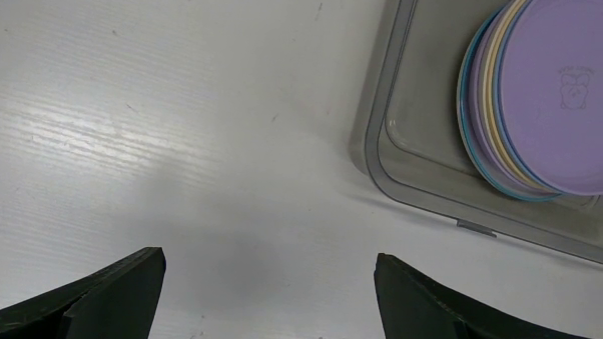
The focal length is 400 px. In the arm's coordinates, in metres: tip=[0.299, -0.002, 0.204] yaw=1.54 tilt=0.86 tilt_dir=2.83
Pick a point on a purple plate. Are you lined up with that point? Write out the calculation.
Purple plate: pixel (553, 56)
Spot straight below the gripper: (207, 220)
Offset right in the picture: about 0.307 m
Offset up in the picture: about 0.151 m
Picture right, in the arm's axes = (cos(yaw), sin(yaw)) = (cos(1.54), sin(1.54)) = (0.031, 1.000)
Picture up, in the arm's axes = (-sin(yaw), cos(yaw)) = (-1.000, 0.031)
Move = offset right * picture right + offset up * picture up = 0.307 * (0.031, 1.000) + 0.151 * (-1.000, 0.031) = (-0.141, 0.312) m
Target = tip + move = (0.299, -0.002) + (-0.141, 0.312) = (0.158, 0.310) m
Length of the move = sqrt((-0.141)^2 + 0.312^2) = 0.342 m
Lined up (within 0.02 m)? 0.342 >= 0.02, so no
